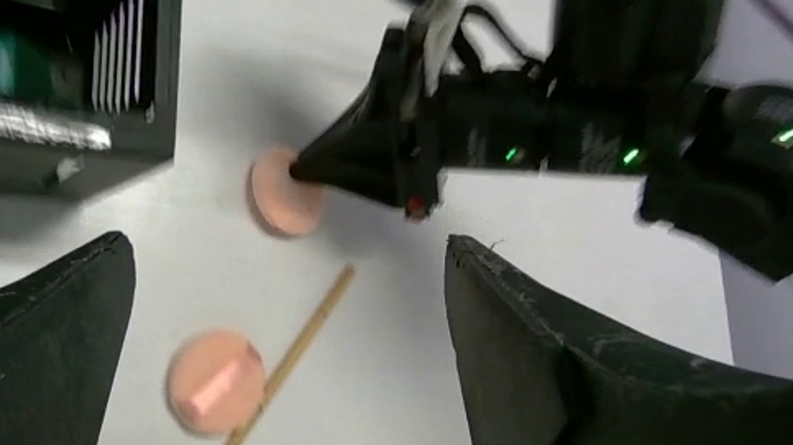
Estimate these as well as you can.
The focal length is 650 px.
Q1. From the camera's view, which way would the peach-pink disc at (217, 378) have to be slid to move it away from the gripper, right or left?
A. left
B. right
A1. A

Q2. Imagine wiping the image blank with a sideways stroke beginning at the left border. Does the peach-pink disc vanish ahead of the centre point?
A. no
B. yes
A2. B

